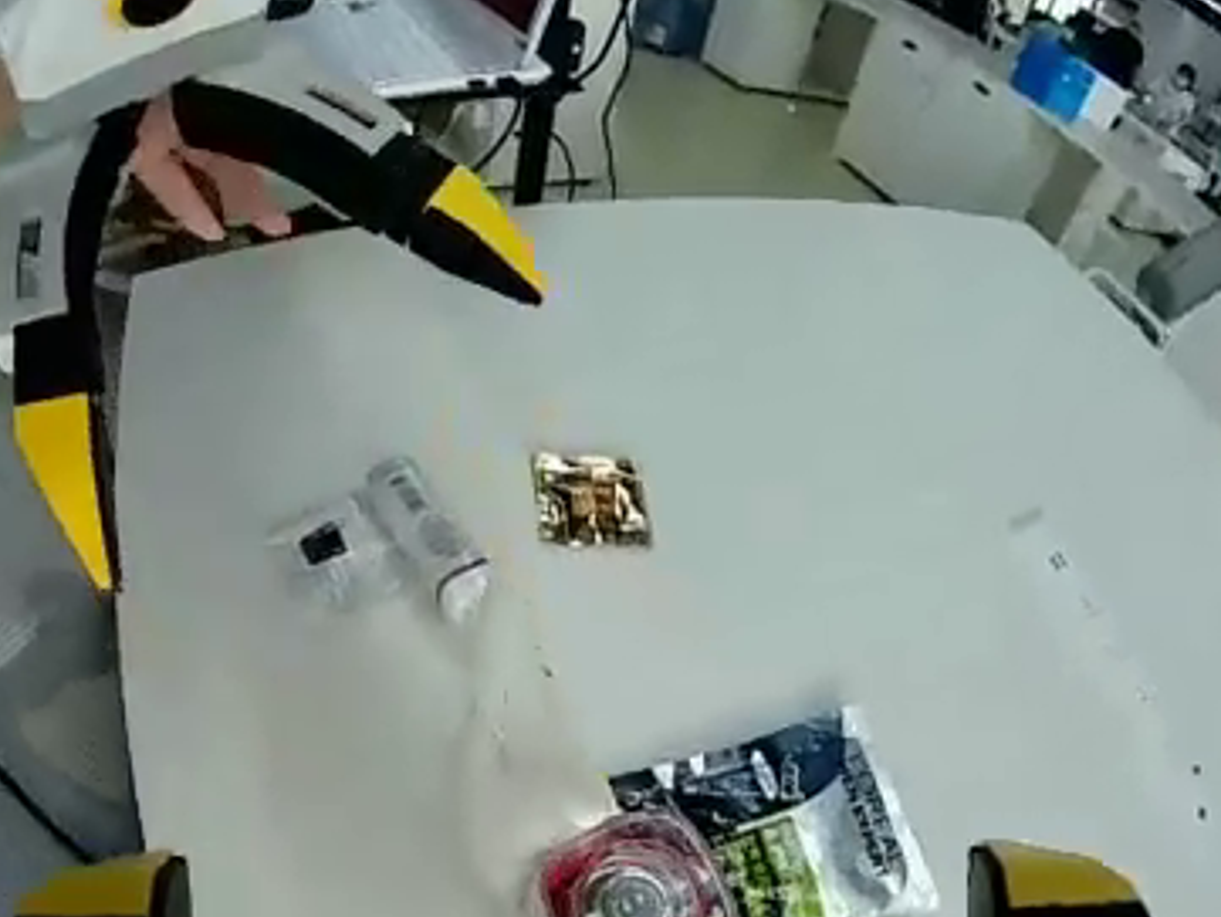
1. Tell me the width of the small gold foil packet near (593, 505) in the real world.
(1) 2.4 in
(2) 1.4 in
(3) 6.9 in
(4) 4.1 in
1
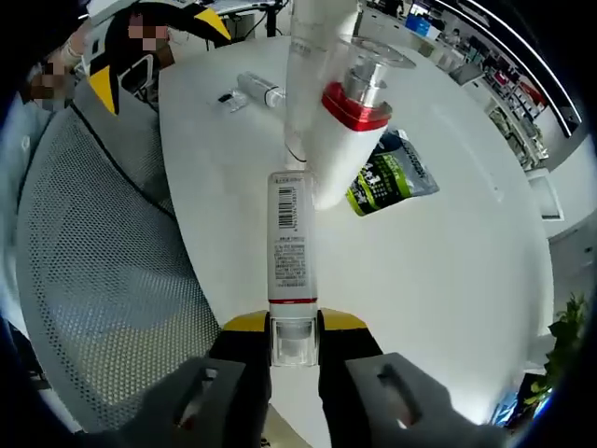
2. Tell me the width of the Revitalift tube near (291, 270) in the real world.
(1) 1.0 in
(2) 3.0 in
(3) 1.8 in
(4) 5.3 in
1
